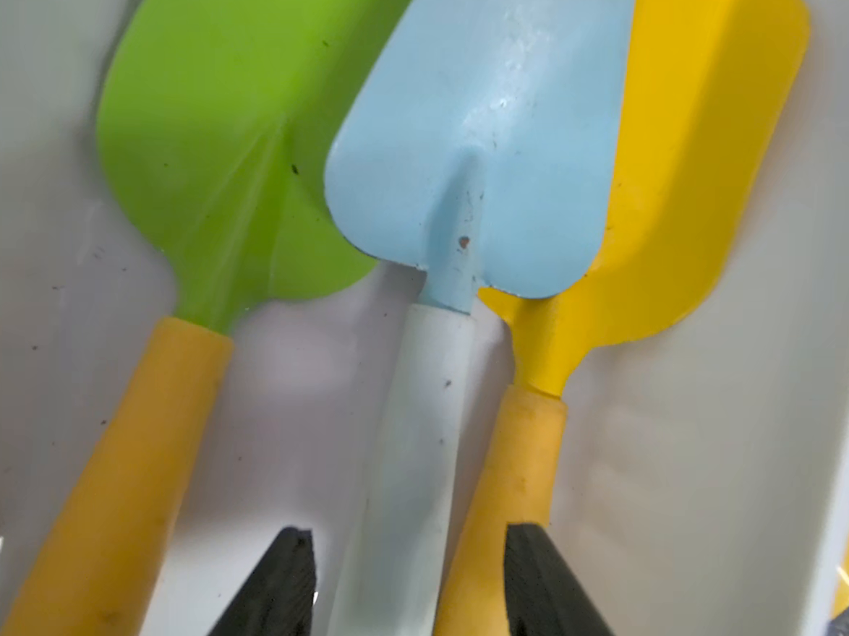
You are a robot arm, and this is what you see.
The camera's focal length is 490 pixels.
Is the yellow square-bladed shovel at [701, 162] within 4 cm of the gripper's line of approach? no
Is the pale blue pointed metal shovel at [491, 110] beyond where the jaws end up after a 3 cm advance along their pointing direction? yes
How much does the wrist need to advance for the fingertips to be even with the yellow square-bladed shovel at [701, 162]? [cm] 6
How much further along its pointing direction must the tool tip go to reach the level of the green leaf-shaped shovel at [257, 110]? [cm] 5
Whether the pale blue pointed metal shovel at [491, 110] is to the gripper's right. yes
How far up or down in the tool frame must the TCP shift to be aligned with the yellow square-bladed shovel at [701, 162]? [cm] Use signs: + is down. -6
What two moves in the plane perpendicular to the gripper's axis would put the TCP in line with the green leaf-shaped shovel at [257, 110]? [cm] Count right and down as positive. [-3, -7]
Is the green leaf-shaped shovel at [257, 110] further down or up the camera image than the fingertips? up
